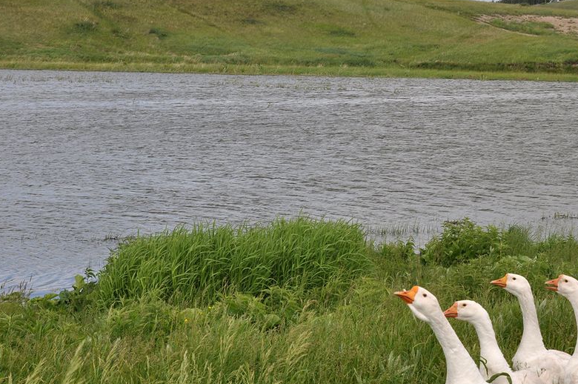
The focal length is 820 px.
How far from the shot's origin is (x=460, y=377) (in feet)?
14.1

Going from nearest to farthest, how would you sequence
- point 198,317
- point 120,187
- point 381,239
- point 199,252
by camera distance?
point 198,317, point 199,252, point 381,239, point 120,187

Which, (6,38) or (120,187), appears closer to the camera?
(120,187)

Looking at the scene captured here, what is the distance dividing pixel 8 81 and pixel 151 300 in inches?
1581

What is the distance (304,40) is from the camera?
71.5 meters

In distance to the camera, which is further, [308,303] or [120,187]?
[120,187]

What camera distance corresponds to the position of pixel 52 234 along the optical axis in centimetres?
1249

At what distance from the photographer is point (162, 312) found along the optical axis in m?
7.04

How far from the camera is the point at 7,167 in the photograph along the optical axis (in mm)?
18870

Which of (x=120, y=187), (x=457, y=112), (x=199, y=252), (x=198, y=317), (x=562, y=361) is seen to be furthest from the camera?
(x=457, y=112)

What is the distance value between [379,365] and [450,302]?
8.59 ft

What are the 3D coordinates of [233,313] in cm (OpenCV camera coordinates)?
(-50, 109, 740)

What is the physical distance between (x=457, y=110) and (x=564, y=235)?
2216 centimetres

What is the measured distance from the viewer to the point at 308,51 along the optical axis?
6522cm

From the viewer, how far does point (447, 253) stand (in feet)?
32.8

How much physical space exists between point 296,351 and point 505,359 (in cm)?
139

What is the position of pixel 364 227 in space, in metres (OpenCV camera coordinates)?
(1.20, 0.56, 12.98)

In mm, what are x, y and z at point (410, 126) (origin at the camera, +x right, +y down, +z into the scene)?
(4193, -2270, 28282)

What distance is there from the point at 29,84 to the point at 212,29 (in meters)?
32.4

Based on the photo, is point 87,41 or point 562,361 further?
point 87,41

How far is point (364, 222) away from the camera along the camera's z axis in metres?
13.4

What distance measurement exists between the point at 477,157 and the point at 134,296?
14965 millimetres

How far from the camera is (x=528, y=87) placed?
1847 inches
